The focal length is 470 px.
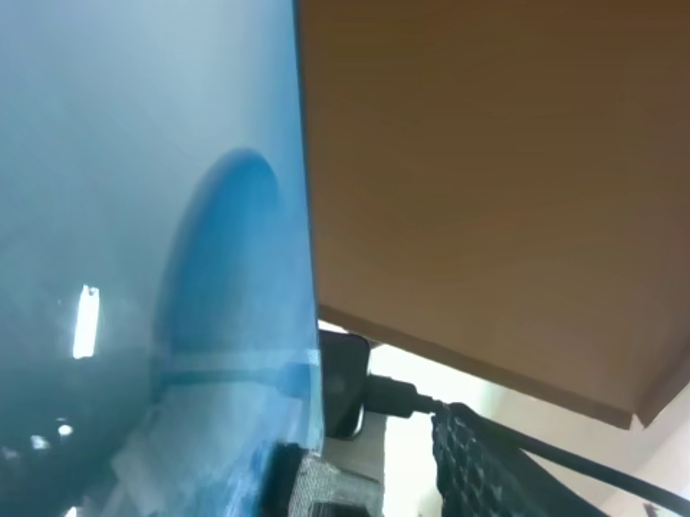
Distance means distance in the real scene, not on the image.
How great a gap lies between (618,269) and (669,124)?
22.0cm

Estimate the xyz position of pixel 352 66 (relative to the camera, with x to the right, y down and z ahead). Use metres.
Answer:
(0.011, -0.274, 0.666)

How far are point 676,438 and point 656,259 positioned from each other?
9.915 ft

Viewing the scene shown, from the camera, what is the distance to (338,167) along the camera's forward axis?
74.6 centimetres

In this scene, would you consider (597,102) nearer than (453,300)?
Yes

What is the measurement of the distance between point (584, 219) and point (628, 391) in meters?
0.350

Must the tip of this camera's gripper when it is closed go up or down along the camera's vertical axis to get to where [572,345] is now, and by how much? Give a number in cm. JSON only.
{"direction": "down", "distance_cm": 11.5}

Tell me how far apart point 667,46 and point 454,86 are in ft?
0.808

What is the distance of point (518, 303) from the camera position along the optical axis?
2.585 feet

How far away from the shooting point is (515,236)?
0.728 meters

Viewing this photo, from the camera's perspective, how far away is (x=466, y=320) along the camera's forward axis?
0.836 meters

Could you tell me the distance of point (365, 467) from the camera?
18.3 cm

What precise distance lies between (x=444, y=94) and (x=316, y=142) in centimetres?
20.7

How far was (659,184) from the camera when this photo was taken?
638mm

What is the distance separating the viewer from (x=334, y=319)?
914mm

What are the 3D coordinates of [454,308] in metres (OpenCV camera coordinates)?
(0.193, 0.087, 0.827)

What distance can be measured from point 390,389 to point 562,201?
578 millimetres

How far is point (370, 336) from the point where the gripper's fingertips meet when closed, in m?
0.823

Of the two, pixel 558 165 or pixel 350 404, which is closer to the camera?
pixel 350 404

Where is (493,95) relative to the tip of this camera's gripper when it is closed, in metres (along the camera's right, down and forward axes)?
(0.204, -0.254, 0.538)

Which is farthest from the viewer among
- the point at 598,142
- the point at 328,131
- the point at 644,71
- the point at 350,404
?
the point at 328,131

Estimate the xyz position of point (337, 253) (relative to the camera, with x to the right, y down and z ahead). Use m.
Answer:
(-0.015, -0.009, 0.833)

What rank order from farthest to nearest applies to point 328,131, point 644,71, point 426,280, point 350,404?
point 426,280 > point 328,131 > point 644,71 > point 350,404

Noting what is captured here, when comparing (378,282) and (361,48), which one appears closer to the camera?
(361,48)

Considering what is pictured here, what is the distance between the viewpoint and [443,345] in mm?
877

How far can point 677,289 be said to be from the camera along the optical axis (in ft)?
2.320
